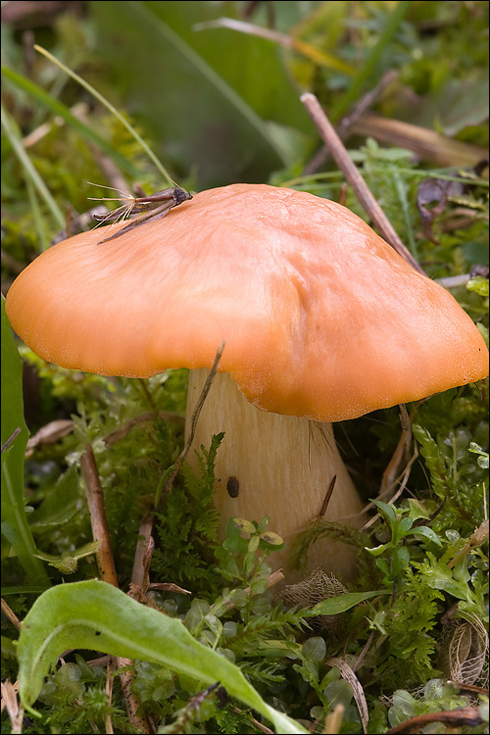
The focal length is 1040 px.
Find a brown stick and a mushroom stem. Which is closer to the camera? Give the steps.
Brown stick: at (356, 178), depth ≈ 17.7 cm
Mushroom stem: at (274, 470), depth ≈ 14.2 cm
Comparison: 14.2 < 17.7
Closer: mushroom stem
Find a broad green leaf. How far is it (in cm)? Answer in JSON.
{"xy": [342, 603], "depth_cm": 13.3}
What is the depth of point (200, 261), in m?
0.123
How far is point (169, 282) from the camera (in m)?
0.121
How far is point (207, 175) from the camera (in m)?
0.237
